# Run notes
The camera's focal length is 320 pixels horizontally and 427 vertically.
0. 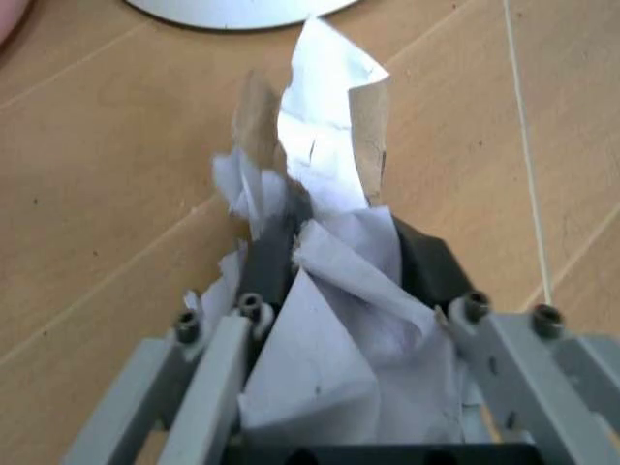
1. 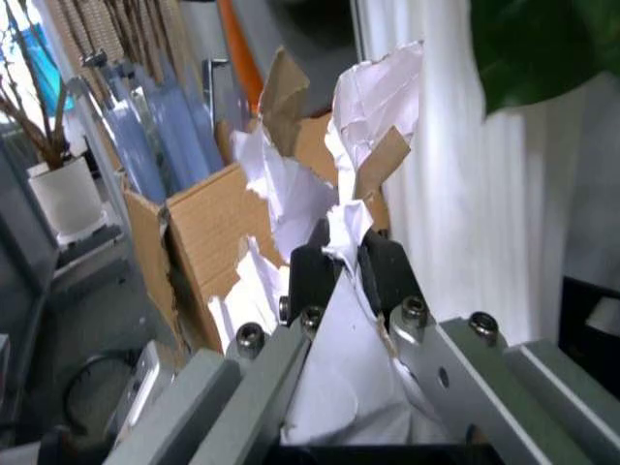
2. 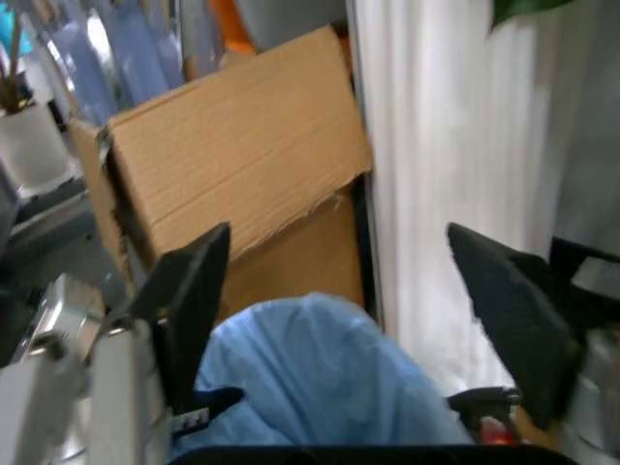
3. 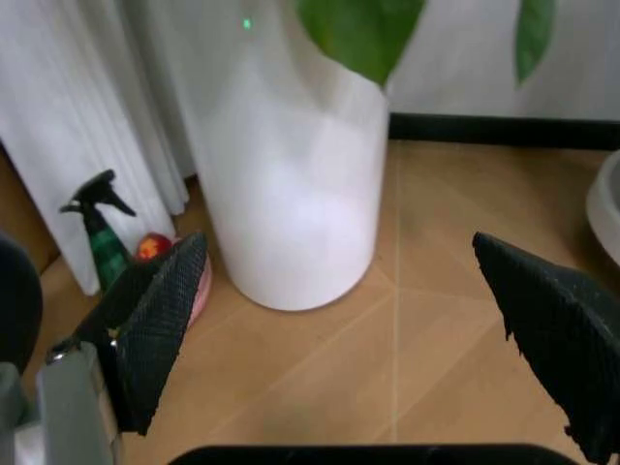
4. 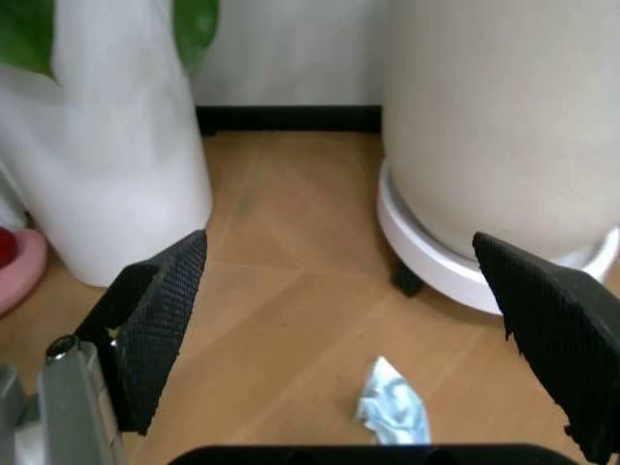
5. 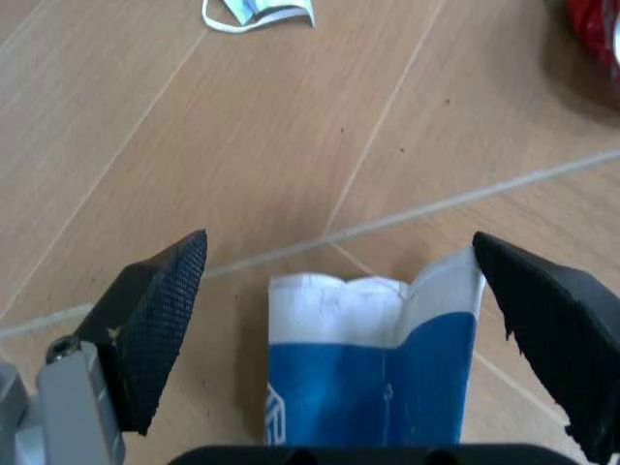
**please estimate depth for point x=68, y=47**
About 23.6 cm.

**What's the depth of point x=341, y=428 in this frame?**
Somewhere near 14.1 cm.

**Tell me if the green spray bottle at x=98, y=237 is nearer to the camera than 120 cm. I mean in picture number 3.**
Yes

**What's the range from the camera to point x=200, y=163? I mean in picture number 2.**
Close to 39.1 cm.

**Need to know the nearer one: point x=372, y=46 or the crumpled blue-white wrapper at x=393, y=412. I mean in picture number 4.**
The closer one is the crumpled blue-white wrapper at x=393, y=412.

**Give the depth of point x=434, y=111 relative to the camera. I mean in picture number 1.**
Approximately 42.1 cm.

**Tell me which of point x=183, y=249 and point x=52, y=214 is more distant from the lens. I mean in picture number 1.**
That's point x=52, y=214.

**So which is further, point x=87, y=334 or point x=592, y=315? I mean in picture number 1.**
Farther: point x=87, y=334

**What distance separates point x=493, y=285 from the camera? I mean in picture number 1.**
Estimated at 46.0 cm.

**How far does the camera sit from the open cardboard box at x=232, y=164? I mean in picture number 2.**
Around 40.9 cm.

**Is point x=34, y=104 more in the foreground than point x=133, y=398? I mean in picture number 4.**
No

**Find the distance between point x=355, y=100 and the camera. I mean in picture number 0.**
That's 13.0 cm.

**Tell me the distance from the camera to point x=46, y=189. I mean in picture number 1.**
Around 246.6 cm.

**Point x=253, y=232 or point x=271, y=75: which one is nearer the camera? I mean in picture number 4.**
Point x=253, y=232 is closer to the camera.

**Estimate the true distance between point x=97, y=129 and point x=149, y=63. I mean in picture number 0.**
They're about 5.1 cm apart.

